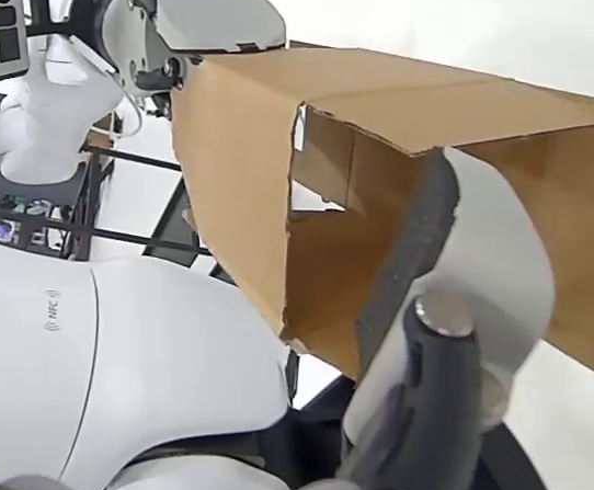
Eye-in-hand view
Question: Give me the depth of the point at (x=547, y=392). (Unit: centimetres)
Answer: 32.3 centimetres

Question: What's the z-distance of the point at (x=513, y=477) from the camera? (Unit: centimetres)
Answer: 8.8 centimetres

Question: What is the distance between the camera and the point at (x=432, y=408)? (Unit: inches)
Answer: 2.9 inches

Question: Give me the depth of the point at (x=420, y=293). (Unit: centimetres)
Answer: 8.7 centimetres

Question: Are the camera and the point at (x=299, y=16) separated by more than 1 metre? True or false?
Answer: False

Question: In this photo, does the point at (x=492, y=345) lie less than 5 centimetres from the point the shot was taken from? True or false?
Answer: False

